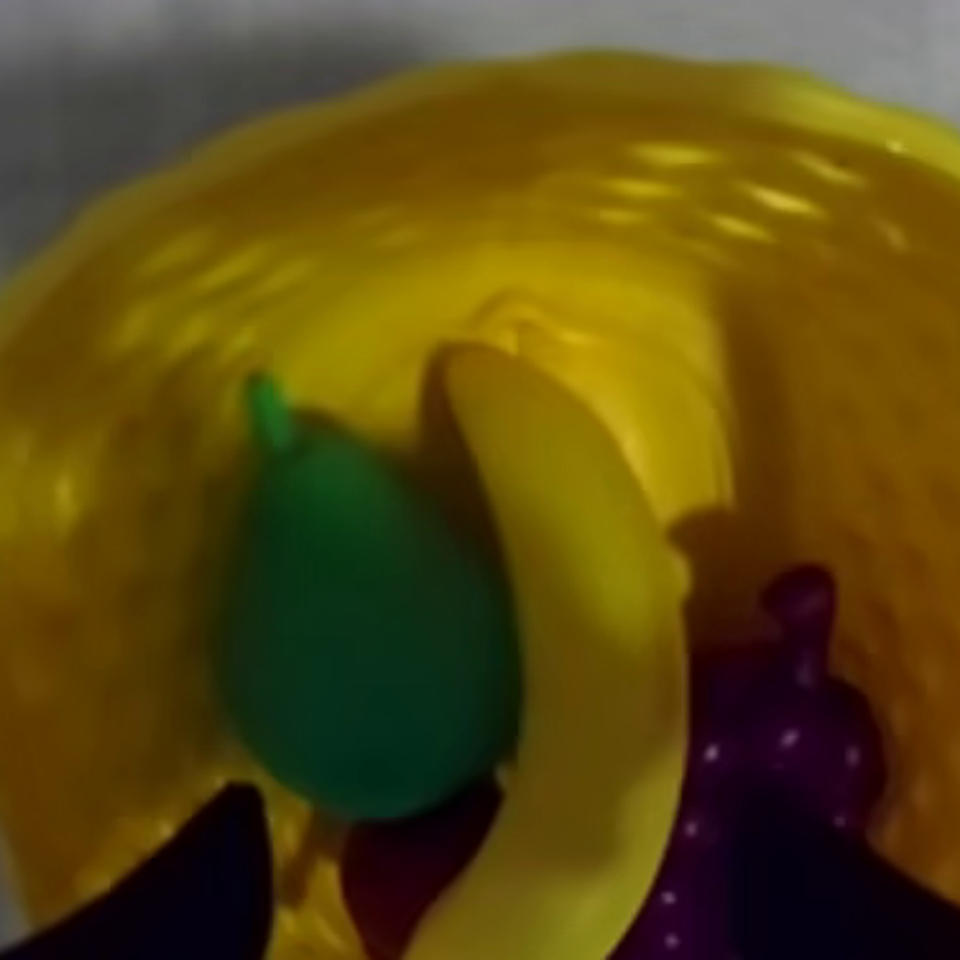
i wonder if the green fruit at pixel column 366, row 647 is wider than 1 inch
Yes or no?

yes

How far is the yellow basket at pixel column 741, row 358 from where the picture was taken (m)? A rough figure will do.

0.21 metres

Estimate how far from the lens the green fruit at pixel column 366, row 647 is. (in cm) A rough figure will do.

19 centimetres

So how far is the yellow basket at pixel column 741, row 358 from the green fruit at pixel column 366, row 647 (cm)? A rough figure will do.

10 centimetres

